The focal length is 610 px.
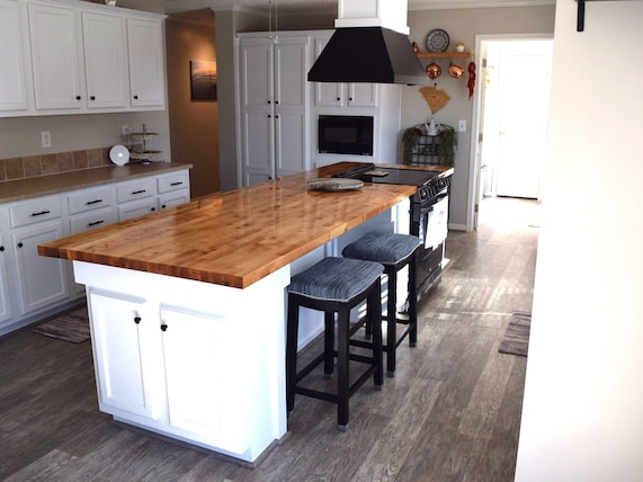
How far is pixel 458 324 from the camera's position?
4140 mm

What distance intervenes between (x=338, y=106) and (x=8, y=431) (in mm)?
4577

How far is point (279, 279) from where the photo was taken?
2.64 m

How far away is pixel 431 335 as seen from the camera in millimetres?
3966

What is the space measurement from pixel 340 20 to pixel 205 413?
265 centimetres

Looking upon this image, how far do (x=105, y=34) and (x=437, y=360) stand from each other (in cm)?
364

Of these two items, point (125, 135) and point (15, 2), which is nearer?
point (15, 2)

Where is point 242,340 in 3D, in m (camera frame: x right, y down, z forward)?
(-0.32, 0.40, 2.46)

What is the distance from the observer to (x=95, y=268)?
2.64m

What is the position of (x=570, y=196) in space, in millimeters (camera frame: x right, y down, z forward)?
(725, -130, 1757)

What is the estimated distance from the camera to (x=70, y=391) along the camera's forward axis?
324cm

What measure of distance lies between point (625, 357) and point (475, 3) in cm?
513

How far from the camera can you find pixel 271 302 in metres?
2.61

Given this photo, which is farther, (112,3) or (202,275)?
(112,3)

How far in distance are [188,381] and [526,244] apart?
4.56m

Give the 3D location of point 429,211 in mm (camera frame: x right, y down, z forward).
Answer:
(763, -210, 4268)

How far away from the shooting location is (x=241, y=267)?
89.0 inches

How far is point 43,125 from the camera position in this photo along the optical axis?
4.79m

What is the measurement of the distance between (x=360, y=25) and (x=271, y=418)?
253 centimetres

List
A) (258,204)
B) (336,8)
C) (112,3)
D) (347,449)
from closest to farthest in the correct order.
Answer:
(347,449) → (258,204) → (112,3) → (336,8)

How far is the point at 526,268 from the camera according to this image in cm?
542

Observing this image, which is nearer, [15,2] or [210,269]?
[210,269]

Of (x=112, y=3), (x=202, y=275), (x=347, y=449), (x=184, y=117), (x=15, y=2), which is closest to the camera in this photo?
(x=202, y=275)
